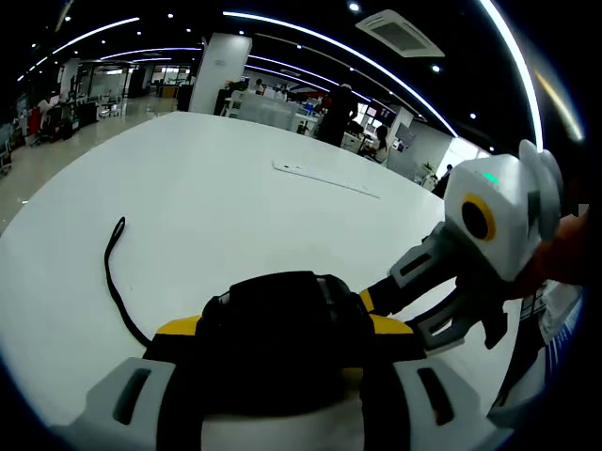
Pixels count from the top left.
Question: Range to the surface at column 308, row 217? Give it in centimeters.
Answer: Maybe 29.1 cm.

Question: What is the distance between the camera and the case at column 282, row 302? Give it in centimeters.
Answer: Somewhere near 7.1 cm.

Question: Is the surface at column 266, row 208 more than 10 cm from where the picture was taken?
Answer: Yes

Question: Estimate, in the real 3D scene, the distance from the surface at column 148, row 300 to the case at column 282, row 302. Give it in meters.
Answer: It's about 0.120 m.

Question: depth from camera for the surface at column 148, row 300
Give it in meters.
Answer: Looks like 0.117 m.

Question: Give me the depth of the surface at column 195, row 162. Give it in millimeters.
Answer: The depth is 322 mm.

